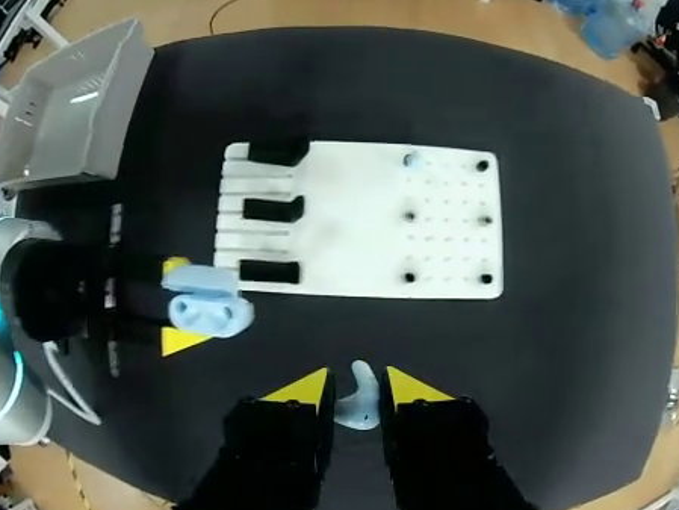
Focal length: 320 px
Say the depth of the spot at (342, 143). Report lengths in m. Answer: 0.321 m
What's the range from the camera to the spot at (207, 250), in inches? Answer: 13.0 in
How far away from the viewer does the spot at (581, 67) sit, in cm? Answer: 106.9 cm
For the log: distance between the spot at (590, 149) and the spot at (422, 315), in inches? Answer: 12.5 in
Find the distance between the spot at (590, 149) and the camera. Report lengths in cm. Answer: 30.8 cm
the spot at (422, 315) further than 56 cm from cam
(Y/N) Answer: N
